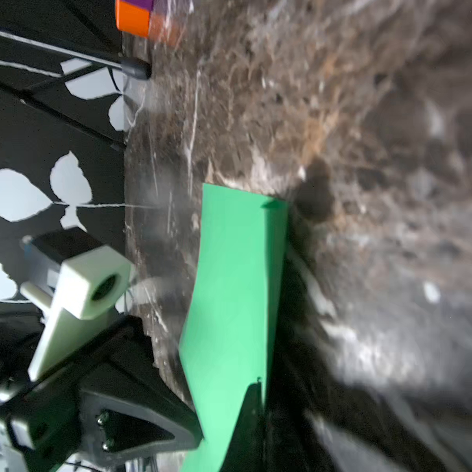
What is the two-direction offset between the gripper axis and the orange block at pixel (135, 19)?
left 12.8 centimetres, then up 15.7 centimetres
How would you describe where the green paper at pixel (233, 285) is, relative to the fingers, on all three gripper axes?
left 1.3 centimetres, then up 1.4 centimetres, then forward 4.2 centimetres
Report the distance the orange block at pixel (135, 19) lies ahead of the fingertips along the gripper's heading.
26.9 centimetres
